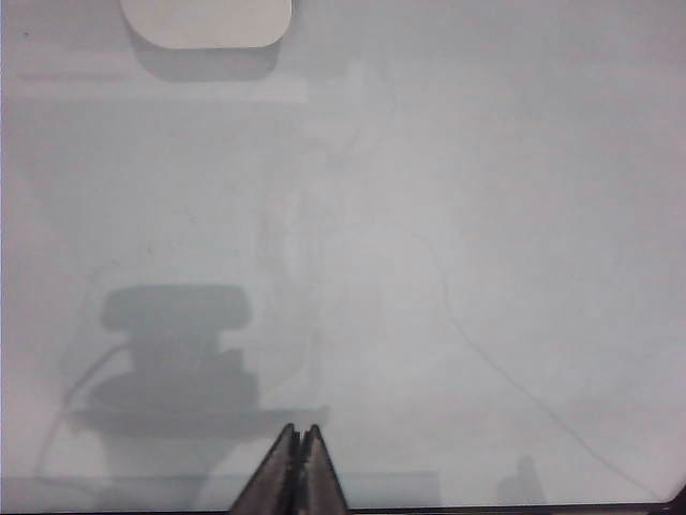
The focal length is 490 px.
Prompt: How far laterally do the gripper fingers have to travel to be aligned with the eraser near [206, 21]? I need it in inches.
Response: It's 1.8 in left.

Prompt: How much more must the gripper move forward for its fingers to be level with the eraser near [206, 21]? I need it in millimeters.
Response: I'd say 136 mm.

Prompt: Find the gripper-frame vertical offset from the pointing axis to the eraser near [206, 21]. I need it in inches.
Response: It's 2.4 in up in the gripper's frame.

